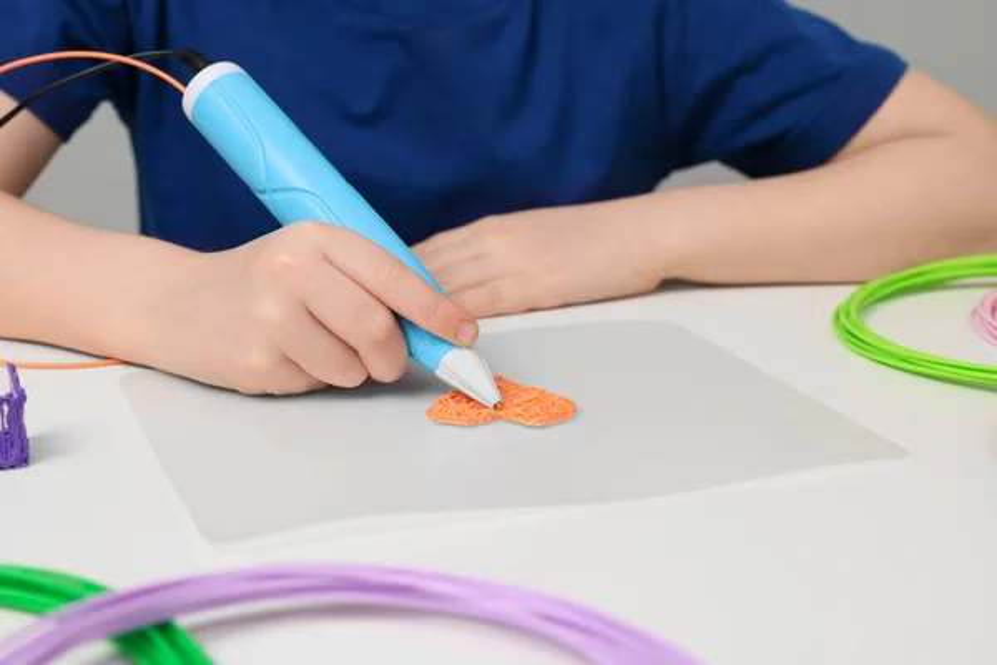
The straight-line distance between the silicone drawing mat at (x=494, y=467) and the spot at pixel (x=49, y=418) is 17.1 cm.
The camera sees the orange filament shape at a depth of 63.3 cm.
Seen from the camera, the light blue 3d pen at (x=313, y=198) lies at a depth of 66.2 cm.
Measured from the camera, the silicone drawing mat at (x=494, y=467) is 58.9 cm away.
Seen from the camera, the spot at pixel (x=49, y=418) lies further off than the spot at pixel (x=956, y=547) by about 8.6 cm.
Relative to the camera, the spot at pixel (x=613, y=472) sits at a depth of 58.3 cm.
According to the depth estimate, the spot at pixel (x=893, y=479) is 58.3 cm from the camera.
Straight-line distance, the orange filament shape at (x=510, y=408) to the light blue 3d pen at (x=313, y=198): 11.7 cm.
